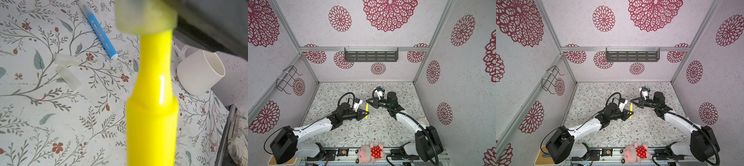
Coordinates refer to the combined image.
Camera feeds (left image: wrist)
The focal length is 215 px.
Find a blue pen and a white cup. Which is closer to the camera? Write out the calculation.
Blue pen: pixel (100, 33), depth ≈ 40.3 cm
White cup: pixel (200, 70), depth ≈ 49.1 cm
Depths: 40.3 < 49.1
Answer: blue pen
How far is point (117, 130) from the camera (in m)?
0.333
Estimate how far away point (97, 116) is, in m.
0.323
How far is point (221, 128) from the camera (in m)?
0.541
